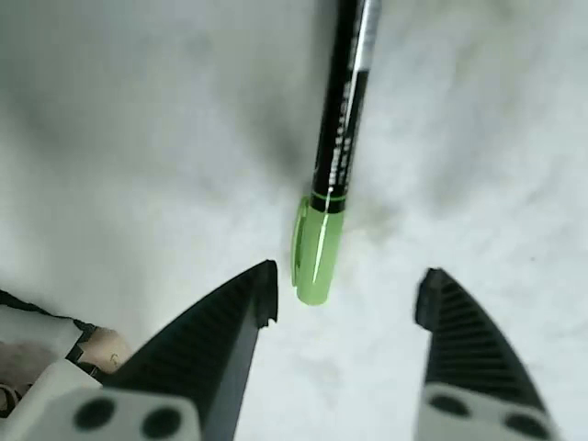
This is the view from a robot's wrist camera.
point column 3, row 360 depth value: 190 mm.
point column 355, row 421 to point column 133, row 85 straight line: 175 mm.
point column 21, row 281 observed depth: 186 mm.
